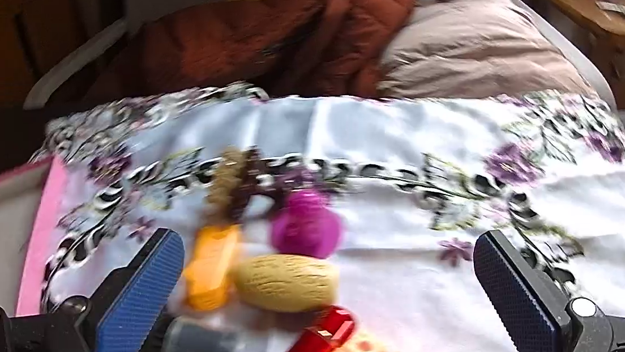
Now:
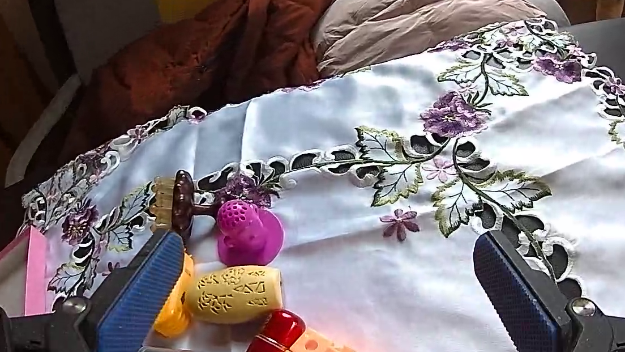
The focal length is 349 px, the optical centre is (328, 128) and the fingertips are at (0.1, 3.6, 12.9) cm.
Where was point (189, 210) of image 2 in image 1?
[255, 186]
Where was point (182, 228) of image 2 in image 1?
[241, 205]
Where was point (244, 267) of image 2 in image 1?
[302, 258]
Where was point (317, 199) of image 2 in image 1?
[379, 210]
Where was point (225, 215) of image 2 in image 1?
[297, 202]
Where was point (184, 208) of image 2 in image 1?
[252, 184]
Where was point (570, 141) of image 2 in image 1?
[606, 214]
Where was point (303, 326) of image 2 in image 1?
[357, 327]
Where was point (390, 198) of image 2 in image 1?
[448, 225]
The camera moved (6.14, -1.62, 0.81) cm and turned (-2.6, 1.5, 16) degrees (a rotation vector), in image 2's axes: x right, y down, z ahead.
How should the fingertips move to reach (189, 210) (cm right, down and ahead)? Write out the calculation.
In image 1: (255, 186)
Lens distortion: too large to triangulate
Depth ≈ 26.1 cm
Right of the camera ≈ -11.3 cm
Down from the camera ≈ 6.6 cm
Offset = (right, down, depth) - fingertips = (-11.3, 6.6, 26.1) - (0.1, 3.6, 12.9) = (-11.4, 3.0, 13.2) cm
Would closing now pinch that exact spot? no
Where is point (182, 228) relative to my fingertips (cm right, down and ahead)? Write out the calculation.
In image 1: (241, 205)
Lens distortion: too large to triangulate
Depth ≈ 25.4 cm
Right of the camera ≈ -11.7 cm
Down from the camera ≈ 8.0 cm
Offset = (right, down, depth) - fingertips = (-11.7, 8.0, 25.4) - (0.1, 3.6, 12.9) = (-11.8, 4.4, 12.5) cm
Would closing now pinch that exact spot? no
